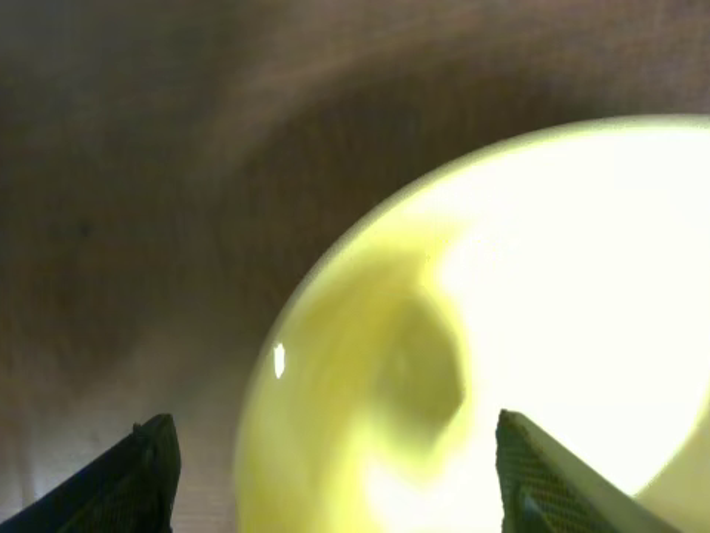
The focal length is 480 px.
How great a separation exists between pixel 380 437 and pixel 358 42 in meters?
0.100

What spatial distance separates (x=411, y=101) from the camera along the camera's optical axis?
12.0 cm

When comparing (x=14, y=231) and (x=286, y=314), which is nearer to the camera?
(x=286, y=314)

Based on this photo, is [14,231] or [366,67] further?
[14,231]

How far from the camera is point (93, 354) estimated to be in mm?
141

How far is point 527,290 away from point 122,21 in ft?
0.442

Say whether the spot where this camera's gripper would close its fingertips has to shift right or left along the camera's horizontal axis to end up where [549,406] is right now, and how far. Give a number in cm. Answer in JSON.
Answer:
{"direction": "right", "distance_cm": 5.1}

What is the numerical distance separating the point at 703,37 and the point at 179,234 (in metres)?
0.134

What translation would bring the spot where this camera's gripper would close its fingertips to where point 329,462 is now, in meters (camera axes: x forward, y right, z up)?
(0.026, -0.001, -0.015)

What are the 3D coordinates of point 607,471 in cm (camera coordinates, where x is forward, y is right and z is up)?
(11.2, 5.7, -4.7)

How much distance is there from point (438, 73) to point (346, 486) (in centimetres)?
10.5

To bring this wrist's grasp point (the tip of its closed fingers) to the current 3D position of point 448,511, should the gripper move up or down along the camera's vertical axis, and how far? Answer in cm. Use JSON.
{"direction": "down", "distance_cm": 2.6}

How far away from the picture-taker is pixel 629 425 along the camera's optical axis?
11.1cm

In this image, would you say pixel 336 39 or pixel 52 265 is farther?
pixel 52 265

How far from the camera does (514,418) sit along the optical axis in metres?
0.091

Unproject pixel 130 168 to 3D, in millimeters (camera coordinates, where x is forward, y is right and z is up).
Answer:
(136, -66, 29)

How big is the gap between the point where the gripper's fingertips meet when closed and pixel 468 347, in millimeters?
43

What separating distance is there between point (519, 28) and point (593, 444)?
98 mm

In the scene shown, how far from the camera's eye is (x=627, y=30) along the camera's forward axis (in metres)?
0.110

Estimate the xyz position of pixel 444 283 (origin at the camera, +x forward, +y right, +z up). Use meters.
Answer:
(0.117, 0.021, -0.004)

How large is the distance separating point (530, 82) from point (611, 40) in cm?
1.9

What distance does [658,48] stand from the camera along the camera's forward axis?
0.356 feet

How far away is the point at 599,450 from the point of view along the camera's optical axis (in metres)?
0.112

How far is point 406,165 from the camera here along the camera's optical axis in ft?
0.395

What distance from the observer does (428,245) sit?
0.383ft
